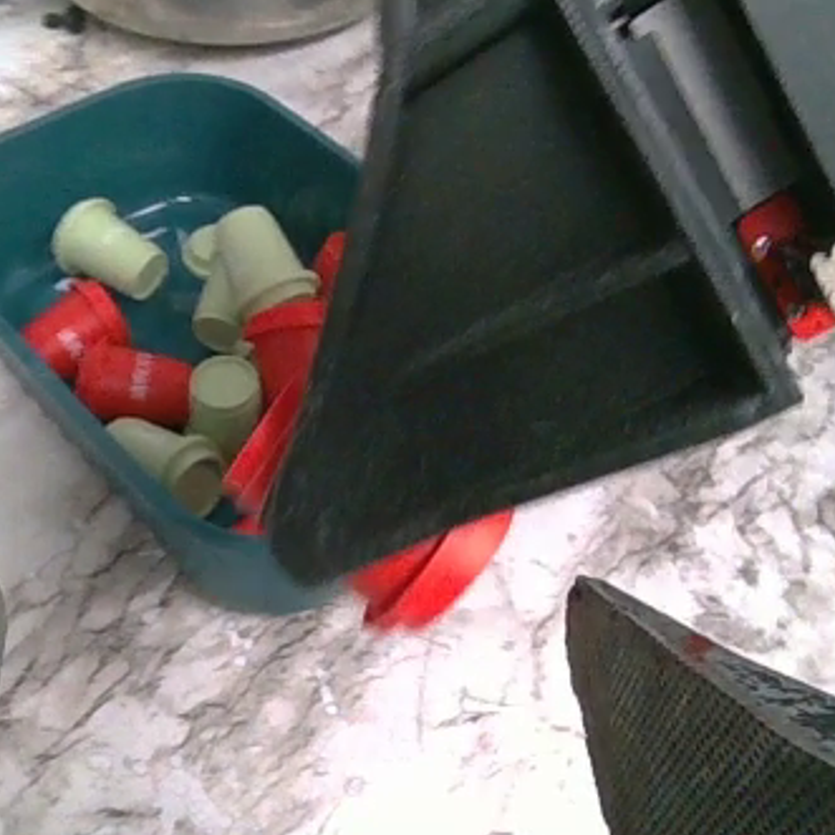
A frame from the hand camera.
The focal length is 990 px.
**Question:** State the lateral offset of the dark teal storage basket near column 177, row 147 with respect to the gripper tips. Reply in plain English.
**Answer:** 4.7cm to the left, approximately.

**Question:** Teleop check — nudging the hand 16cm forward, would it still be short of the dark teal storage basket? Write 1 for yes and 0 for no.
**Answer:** 1

